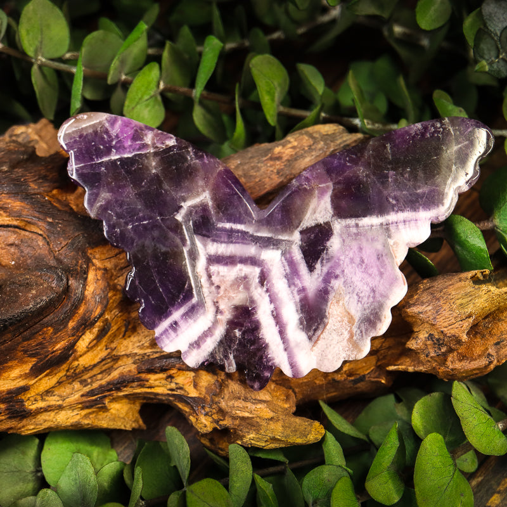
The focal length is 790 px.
How far would I have to move to get from the chevron amethyst stone at x=277, y=249 to the green leaf at x=71, y=445 in a straight line? Round it. Spell it out. three inches
depth from camera for the green leaf at x=71, y=445
Round it. Spell it out. eight inches
